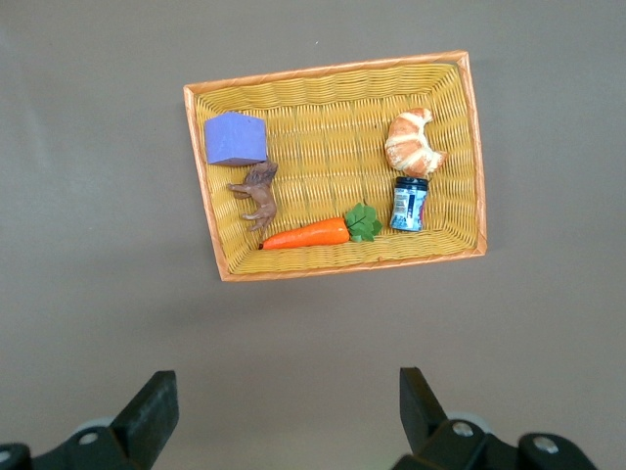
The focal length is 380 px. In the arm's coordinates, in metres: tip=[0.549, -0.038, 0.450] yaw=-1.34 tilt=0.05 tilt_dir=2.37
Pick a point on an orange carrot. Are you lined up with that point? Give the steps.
Orange carrot: pixel (304, 232)
Going straight down, the gripper lands at: (317, 236)
Offset right in the image ≈ -0.019 m
Offset up in the image ≈ 0.005 m
Image right, in the arm's axes = (cos(yaw), sin(yaw)) = (cos(-1.34), sin(-1.34)) = (0.229, -0.973)
Image up, in the arm's axes = (-sin(yaw), cos(yaw)) = (0.973, 0.229)
Move = offset right × image right + offset up × image up = -0.019 × (0.229, -0.973) + 0.005 × (0.973, 0.229) = (0.001, 0.020) m
Goal = tip + move = (0.549, -0.038) + (0.001, 0.020) = (0.550, -0.018) m
Distance to move = √(0.001² + 0.020²) = 0.02002 m
Lined up (within 0.02 m)? 0.02002 ≥ 0.02, so no
